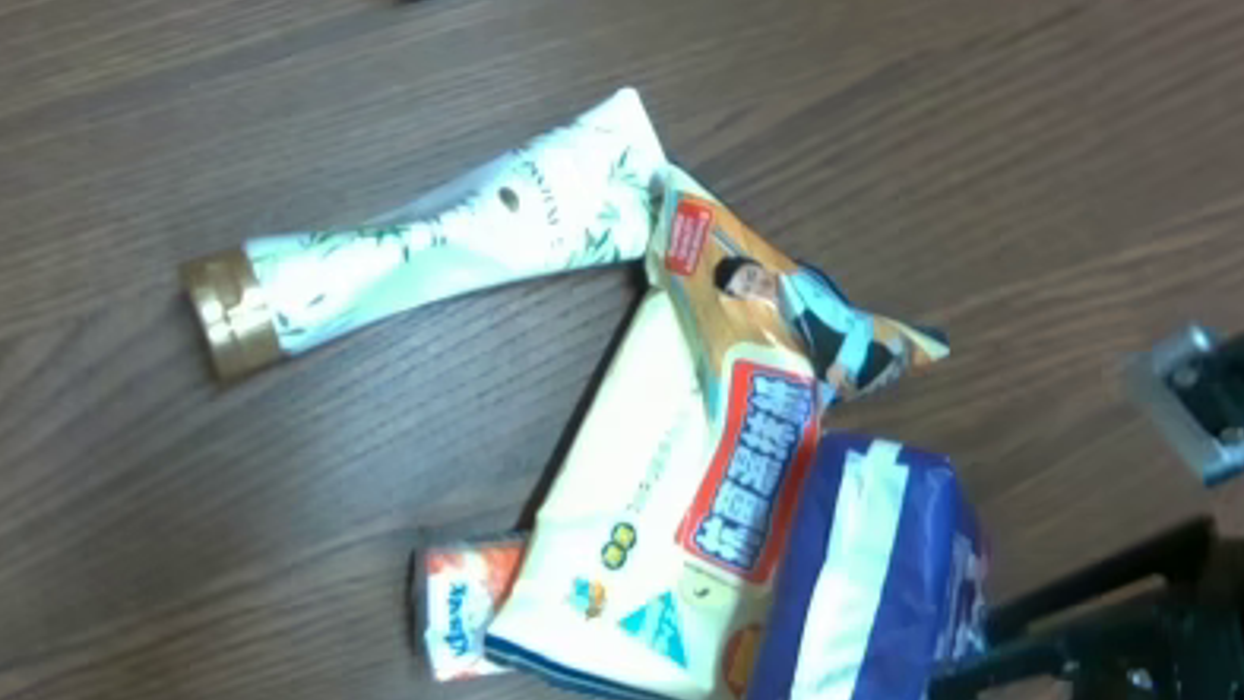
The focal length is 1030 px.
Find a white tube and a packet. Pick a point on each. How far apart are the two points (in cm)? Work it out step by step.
White tube: at (539, 216), depth ~ 41.7 cm
Packet: at (878, 616), depth ~ 34.7 cm
Offset in the image plane ~ 18.3 cm
Depth offset = 41.7 - 34.7 = 7.0 cm
Distance = sqrt(offset in the image plane**2 + depth offset**2) = sqrt(18.3**2 + 7.0**2) = 19.6 cm
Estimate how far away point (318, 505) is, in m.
0.432
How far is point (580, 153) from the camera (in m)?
0.434
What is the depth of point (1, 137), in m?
0.427
